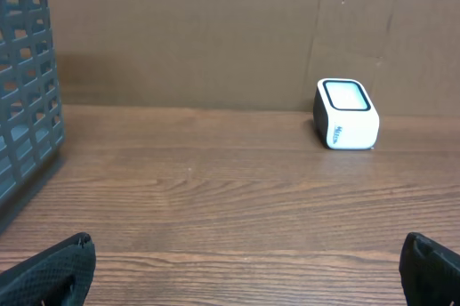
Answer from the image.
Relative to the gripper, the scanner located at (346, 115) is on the right.
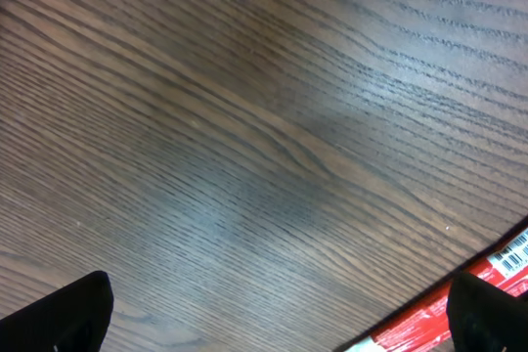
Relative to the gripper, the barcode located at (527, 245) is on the right.
